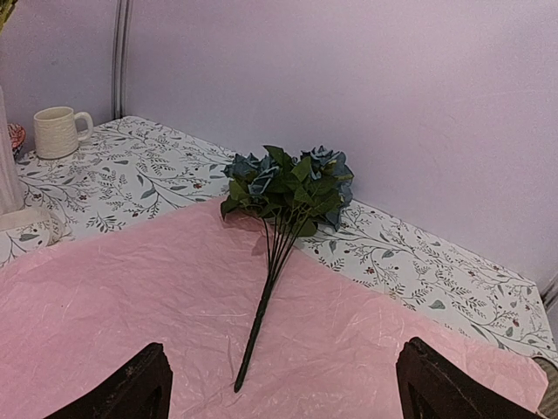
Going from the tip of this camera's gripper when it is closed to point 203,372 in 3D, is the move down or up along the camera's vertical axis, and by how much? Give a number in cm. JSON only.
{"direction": "down", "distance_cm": 10.1}

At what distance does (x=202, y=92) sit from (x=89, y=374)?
58.6 cm

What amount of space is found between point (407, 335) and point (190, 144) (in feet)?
1.87

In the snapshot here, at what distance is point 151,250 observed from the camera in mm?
359

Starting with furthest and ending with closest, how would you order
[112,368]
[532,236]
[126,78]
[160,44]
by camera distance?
[126,78], [160,44], [532,236], [112,368]

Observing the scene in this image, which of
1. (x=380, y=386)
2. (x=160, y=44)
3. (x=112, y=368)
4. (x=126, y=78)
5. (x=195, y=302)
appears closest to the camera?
(x=112, y=368)

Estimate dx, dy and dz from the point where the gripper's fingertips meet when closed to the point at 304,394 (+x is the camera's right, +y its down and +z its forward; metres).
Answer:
(0.022, 0.125, 0.150)

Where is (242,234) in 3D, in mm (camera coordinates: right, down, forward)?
(-54, 38, 424)

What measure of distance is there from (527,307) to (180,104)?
871 mm

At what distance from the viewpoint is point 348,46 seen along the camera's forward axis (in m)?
0.46

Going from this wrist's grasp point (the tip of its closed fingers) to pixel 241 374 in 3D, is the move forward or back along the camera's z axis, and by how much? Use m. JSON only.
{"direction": "forward", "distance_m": 0.153}

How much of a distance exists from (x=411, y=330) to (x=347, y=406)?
0.451ft

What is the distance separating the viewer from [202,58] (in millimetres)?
581

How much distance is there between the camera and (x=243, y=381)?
0.805ft

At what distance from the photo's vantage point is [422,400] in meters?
0.07

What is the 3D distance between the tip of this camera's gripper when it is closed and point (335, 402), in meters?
0.21

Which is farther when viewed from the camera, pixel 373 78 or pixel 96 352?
pixel 373 78

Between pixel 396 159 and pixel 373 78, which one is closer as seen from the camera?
pixel 373 78

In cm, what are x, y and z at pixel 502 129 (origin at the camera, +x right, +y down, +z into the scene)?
(38.2, -13.4, 39.9)

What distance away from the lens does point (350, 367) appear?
275mm

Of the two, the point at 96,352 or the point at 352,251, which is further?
the point at 352,251

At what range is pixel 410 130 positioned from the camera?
0.48 m

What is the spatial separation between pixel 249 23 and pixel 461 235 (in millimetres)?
592

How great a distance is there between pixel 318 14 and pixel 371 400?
1.890 feet

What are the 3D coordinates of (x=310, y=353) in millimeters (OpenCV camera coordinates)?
(32, 152, 285)

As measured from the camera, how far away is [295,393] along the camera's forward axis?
24.3 cm

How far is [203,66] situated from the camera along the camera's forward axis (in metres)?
0.59
